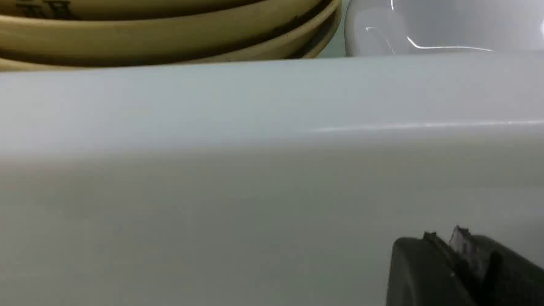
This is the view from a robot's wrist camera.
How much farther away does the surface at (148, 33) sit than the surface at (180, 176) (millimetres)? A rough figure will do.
70 millimetres.
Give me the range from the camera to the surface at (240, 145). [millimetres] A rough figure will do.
Roughly 111 millimetres.
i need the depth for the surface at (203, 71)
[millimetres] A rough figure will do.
It's 121 millimetres away.
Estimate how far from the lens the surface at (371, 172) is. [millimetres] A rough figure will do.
It's roughly 121 millimetres from the lens.
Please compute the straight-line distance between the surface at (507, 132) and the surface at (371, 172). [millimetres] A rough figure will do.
Somewhere around 29 millimetres.
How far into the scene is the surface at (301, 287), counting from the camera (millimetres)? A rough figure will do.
Estimated at 185 millimetres.
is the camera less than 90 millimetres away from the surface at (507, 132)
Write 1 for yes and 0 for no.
0
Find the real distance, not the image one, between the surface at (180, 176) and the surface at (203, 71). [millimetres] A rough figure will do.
25 millimetres
